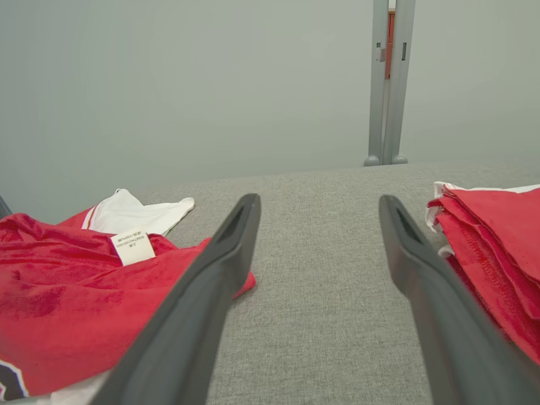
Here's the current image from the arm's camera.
Input: How far away does the spot at (43,36) sit from the point where this was shot?
Output: 62.4 cm.
Input: Give the depth of the spot at (26,166) relative to the camera.
Output: 79.8 cm.
Input: what is distance of the spot at (528,50) to the camera
Output: 53.1 cm.
Input: Can you see whether the spot at (184,189) or the spot at (533,132) is farther from the camera?
Output: The spot at (533,132).
Input: how far away is the spot at (212,133) from the spot at (533,132)
Output: 77.7 cm.
Input: Relative to the camera, is the spot at (212,133) farther off than the spot at (467,327)?
Output: Yes.
